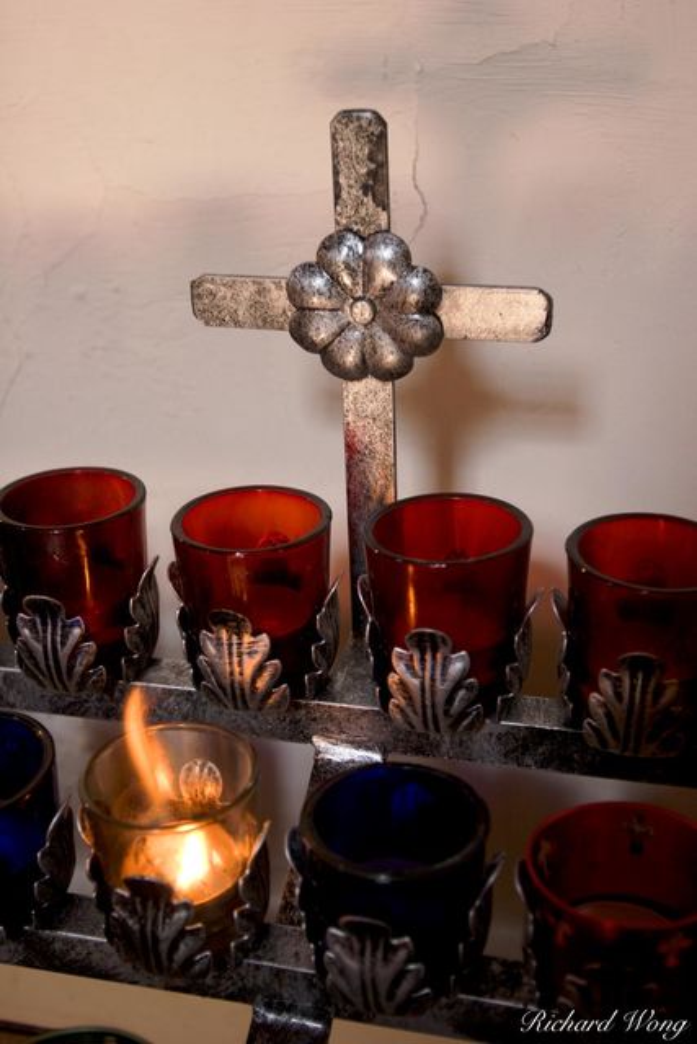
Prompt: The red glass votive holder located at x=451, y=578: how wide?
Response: 5.8 centimetres

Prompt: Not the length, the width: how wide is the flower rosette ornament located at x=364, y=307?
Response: 5.4 centimetres

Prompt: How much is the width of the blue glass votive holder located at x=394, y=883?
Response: 5.9 centimetres

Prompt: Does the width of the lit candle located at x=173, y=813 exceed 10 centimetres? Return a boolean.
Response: false

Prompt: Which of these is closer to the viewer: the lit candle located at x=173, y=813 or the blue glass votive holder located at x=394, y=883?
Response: the blue glass votive holder

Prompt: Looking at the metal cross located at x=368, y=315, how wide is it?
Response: 11.9 centimetres

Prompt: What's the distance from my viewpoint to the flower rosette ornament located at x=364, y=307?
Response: 69.0 centimetres

